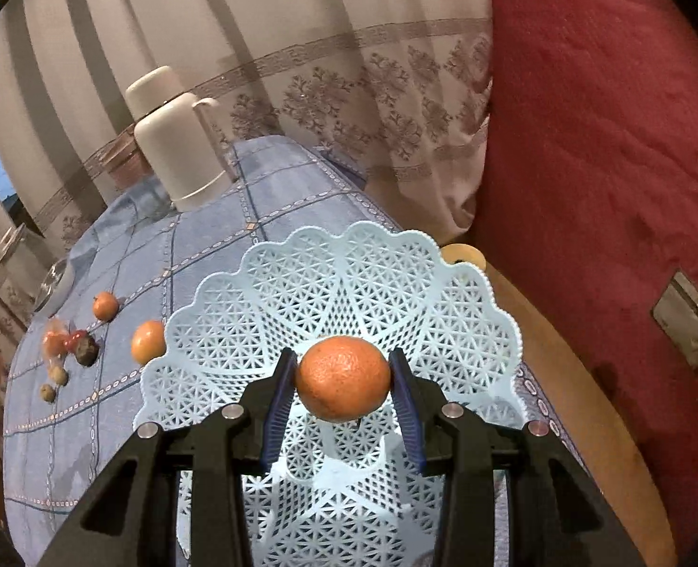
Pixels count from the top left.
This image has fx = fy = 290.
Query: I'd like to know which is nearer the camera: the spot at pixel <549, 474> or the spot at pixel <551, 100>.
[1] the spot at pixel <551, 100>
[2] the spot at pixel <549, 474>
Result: 2
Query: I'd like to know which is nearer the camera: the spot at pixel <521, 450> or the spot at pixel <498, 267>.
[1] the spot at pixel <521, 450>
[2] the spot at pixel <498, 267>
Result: 1
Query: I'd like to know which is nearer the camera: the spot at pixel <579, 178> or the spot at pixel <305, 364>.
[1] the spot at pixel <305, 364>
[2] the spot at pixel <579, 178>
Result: 1
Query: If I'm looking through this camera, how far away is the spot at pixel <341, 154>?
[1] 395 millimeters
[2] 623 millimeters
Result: 2
